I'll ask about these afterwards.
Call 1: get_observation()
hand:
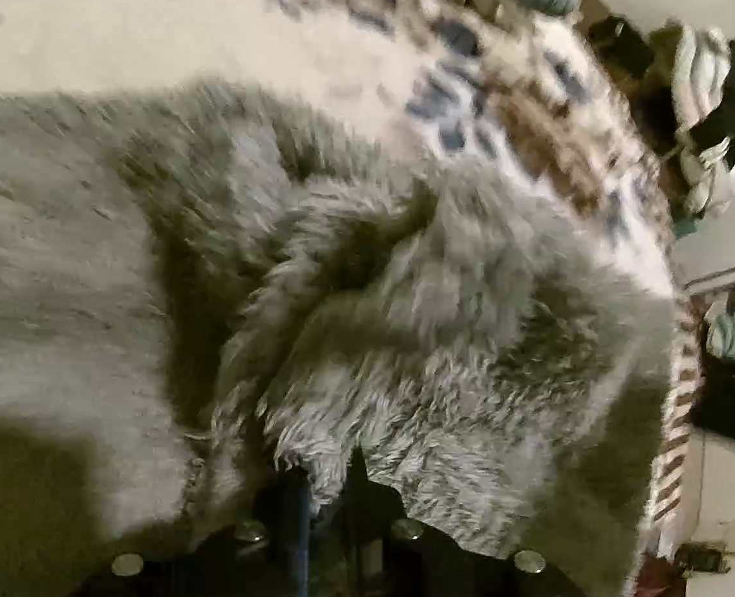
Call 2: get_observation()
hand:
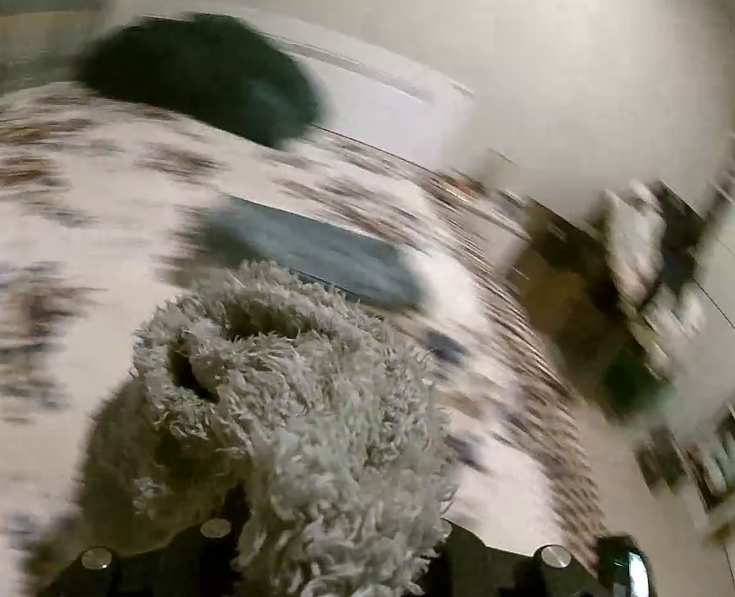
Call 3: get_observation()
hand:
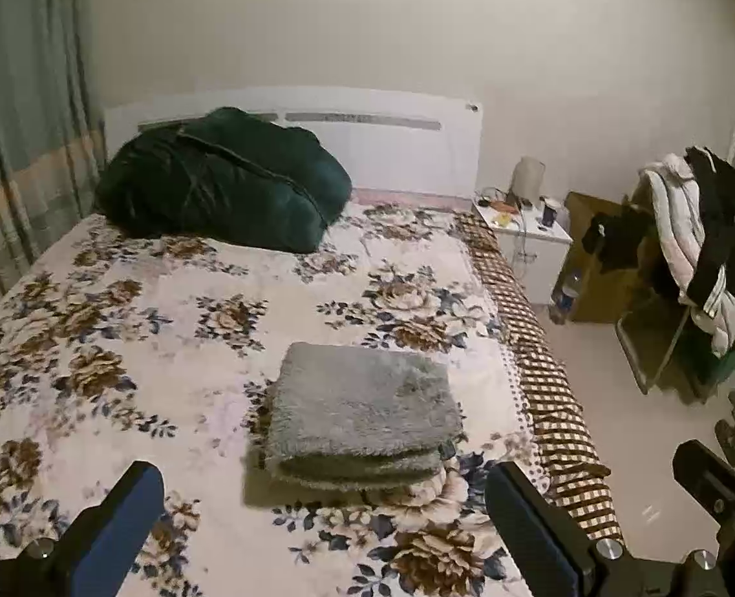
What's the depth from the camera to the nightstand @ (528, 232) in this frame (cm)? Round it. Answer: 163cm.
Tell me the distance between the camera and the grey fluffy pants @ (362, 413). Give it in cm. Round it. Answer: 58cm.
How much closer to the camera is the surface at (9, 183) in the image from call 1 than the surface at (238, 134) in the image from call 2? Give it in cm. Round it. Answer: 103cm.
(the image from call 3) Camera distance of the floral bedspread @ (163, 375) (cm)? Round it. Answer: 76cm.
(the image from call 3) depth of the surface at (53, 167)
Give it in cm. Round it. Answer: 128cm.
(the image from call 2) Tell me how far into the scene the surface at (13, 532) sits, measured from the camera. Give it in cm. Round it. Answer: 19cm.
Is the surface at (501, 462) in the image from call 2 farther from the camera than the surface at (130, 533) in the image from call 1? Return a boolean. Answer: True
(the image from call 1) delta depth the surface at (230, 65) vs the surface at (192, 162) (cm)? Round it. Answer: 2cm.
